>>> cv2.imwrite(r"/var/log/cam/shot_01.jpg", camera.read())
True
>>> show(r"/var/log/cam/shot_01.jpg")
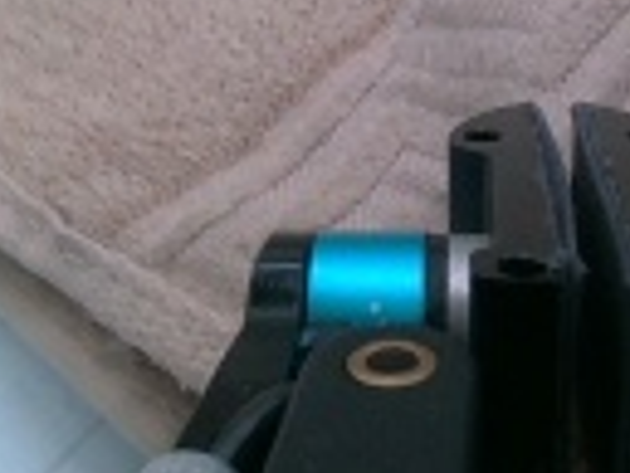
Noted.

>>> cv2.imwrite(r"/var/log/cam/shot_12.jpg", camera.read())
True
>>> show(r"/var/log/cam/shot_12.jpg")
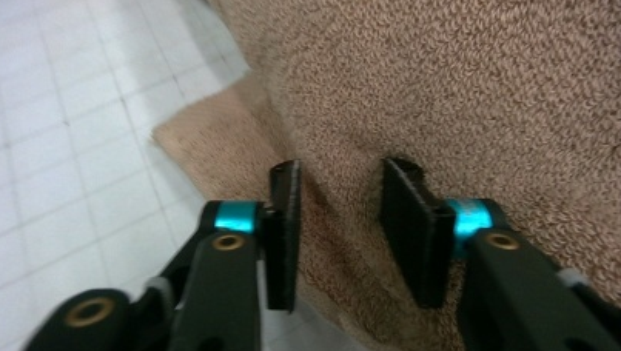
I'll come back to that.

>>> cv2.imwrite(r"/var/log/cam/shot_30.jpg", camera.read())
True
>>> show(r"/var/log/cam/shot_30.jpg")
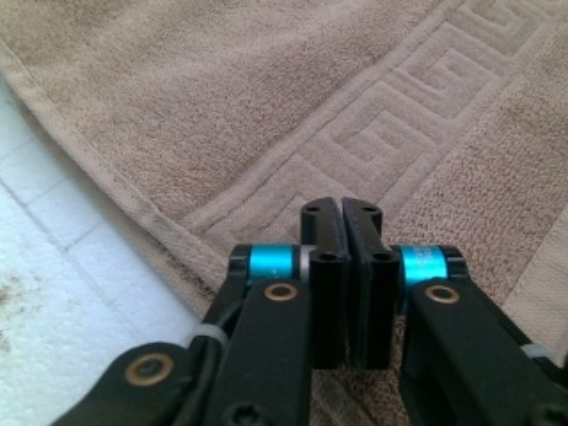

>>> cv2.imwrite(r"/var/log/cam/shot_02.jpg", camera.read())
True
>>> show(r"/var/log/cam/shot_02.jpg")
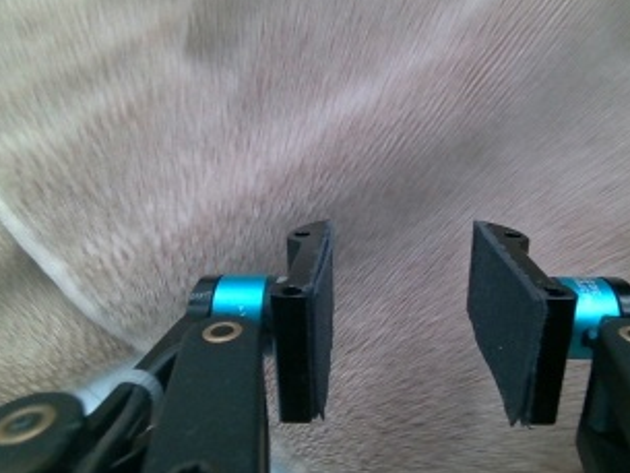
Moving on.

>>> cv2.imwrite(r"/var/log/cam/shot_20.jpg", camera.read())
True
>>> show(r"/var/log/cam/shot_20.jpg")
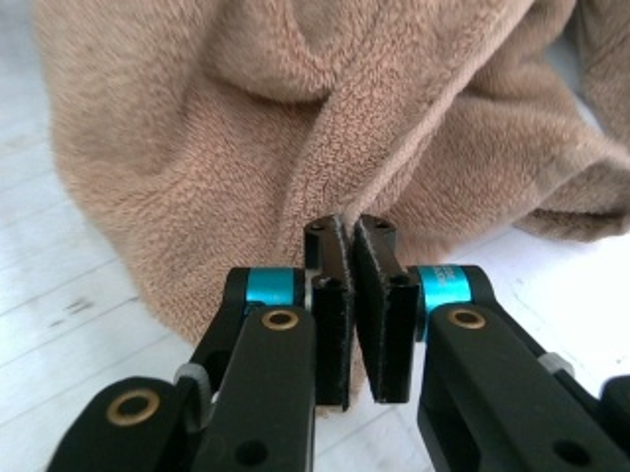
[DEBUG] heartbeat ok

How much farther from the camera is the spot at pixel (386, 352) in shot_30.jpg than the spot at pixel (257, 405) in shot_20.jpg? 0.026m
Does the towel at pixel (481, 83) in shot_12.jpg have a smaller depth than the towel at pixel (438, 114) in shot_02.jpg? yes
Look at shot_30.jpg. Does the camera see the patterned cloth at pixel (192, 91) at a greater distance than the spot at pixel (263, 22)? no
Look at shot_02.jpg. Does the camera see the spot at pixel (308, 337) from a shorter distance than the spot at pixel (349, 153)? yes
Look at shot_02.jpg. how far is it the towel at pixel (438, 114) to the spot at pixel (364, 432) 0.111m
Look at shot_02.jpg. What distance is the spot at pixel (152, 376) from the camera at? 0.069m
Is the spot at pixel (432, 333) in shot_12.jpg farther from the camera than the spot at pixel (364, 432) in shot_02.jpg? no
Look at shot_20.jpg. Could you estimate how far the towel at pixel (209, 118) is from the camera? 0.141m
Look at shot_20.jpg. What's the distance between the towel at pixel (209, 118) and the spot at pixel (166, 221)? 0.037m
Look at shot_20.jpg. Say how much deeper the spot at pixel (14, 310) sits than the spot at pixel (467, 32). 0.034m
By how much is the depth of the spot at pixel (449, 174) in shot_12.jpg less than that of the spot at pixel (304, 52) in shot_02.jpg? 0.085m
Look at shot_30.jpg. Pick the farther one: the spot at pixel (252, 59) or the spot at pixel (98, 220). the spot at pixel (252, 59)
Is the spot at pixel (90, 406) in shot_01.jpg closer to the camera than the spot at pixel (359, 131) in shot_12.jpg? no
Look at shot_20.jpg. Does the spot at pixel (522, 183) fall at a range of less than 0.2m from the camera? yes
